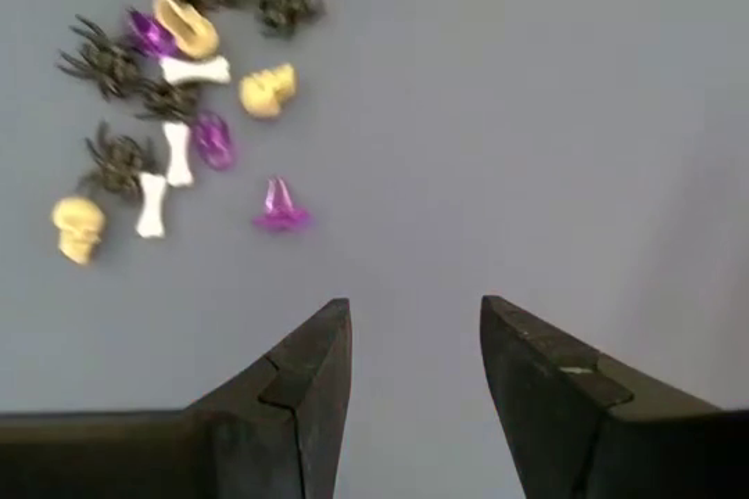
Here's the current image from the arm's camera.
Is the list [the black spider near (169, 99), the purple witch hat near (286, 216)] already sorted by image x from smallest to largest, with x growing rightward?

yes

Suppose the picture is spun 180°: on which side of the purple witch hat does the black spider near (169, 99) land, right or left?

right

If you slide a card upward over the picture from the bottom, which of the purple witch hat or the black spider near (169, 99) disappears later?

the black spider

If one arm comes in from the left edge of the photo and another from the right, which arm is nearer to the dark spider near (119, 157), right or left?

left

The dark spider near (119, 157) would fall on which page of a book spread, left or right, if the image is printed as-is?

left

